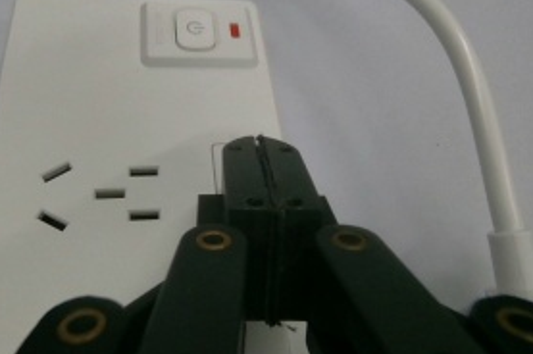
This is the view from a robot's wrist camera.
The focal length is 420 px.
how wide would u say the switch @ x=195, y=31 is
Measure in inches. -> The physical width of the switch @ x=195, y=31 comes out to 0.5 in.
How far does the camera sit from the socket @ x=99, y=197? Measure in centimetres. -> In this image, the depth of the socket @ x=99, y=197 is roughly 11.0 cm.
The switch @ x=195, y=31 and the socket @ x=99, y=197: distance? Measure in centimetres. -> The switch @ x=195, y=31 and the socket @ x=99, y=197 are 6.4 cm apart.
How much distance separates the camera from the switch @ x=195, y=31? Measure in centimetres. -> The switch @ x=195, y=31 sits 13.9 cm from the camera.
